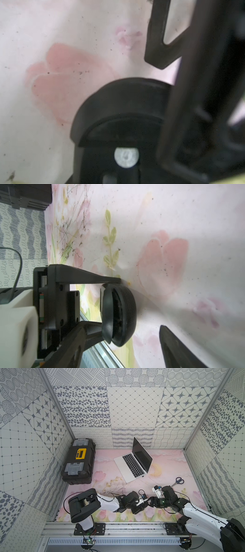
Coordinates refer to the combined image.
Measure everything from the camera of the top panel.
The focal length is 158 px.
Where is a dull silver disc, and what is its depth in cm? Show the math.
Location: (126, 157)
Edges: (113, 157), (138, 158)
Apparent size = √((138 - 113)² + (158 - 157)²) = 25 px
Physical size ≈ 1.0 cm
Depth = focal length · physical size / apparent size = 158 · 1.0 / 25 = 6.3 cm
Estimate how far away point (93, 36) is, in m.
0.13
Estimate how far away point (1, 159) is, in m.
0.10
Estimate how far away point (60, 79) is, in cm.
11.6
